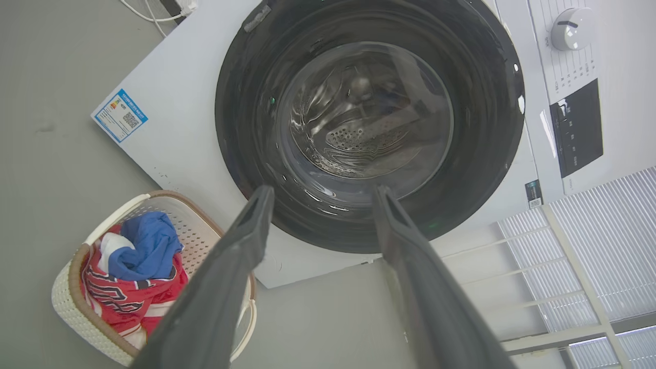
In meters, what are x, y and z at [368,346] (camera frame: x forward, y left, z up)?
(1.176, -0.203, -0.806)

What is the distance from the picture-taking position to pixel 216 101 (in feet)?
1.37

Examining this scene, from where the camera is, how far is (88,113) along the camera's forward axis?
52.4 cm

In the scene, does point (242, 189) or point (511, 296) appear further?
point (511, 296)

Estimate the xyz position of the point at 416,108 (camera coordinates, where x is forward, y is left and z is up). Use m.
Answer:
(0.434, -0.157, 0.119)

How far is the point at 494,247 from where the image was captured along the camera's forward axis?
159.7 cm

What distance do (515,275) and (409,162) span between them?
1.50 meters

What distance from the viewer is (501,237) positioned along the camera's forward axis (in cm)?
158.6

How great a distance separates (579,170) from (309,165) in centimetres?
52.5

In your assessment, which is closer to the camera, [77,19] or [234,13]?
[234,13]

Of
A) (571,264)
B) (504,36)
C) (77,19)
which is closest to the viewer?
(504,36)

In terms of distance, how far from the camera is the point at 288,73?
0.40 metres

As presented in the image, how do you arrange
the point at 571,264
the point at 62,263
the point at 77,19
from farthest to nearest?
the point at 571,264 > the point at 77,19 > the point at 62,263

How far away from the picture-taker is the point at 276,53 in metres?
0.37

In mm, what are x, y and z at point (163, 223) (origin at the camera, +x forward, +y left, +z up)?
(405, 264, -75)

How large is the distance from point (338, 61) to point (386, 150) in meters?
0.19

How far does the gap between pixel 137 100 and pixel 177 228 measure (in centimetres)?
26.0

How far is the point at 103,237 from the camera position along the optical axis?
33.0 centimetres

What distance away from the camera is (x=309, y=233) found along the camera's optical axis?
1.712 feet

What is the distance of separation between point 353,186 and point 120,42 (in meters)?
0.75

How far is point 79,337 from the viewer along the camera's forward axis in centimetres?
36.9

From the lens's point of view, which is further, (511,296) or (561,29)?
(511,296)

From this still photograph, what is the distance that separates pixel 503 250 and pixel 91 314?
1922 millimetres
